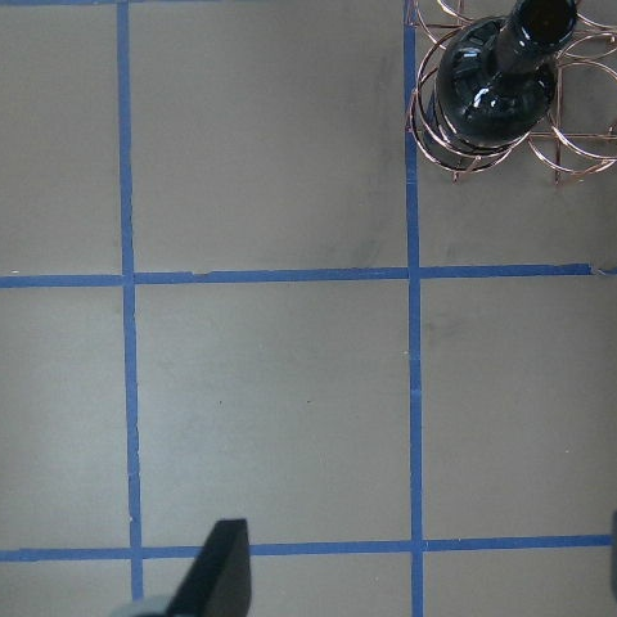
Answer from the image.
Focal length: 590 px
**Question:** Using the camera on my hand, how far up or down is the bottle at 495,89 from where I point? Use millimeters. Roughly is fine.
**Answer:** up 163

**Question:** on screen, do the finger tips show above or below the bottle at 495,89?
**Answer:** below

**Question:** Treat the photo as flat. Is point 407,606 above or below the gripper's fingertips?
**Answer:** below

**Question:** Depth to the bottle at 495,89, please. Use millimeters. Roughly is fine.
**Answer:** 327

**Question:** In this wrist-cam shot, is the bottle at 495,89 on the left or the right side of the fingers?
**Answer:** right

